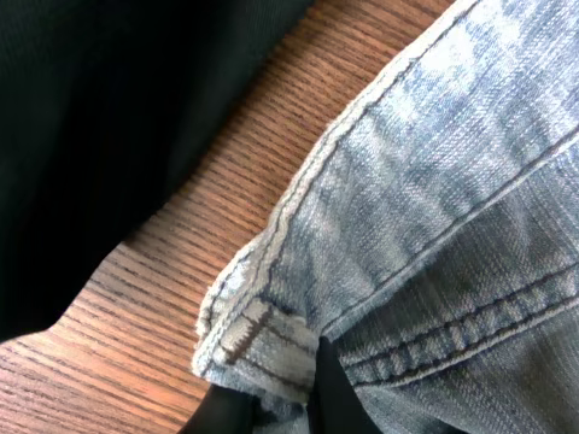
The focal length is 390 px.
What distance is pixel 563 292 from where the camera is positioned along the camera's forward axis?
102 mm

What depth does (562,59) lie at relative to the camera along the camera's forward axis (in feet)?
0.297

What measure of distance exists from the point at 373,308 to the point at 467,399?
37 millimetres

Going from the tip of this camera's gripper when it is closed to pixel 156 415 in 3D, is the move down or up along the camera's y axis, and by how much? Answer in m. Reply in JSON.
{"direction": "down", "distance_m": 0.019}

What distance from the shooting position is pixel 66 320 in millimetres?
96

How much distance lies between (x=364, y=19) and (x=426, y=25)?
0.049ft

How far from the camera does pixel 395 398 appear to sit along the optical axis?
10.1cm

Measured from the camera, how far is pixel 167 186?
0.275ft

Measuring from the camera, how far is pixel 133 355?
0.099m

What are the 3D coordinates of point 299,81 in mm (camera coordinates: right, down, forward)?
(2, -32, 92)

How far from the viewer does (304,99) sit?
9.3 centimetres

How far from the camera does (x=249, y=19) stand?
0.077 m

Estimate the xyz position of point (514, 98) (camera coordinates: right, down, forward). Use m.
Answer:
(0.052, -0.028, 0.091)

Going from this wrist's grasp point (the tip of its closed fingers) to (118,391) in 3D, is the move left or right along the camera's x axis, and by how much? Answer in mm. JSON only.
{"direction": "left", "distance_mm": 43}

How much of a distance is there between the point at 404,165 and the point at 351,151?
0.014m

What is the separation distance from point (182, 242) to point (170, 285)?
0.011m

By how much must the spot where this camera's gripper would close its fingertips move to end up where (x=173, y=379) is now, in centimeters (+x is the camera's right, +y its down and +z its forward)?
(-2.9, 0.9, 0.7)

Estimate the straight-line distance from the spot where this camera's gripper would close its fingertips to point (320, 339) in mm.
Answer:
11

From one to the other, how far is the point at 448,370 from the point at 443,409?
11mm

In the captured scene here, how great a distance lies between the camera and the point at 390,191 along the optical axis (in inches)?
3.60

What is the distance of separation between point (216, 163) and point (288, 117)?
20 mm

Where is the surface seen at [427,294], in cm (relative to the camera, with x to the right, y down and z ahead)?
(3.5, 2.0, 9.9)
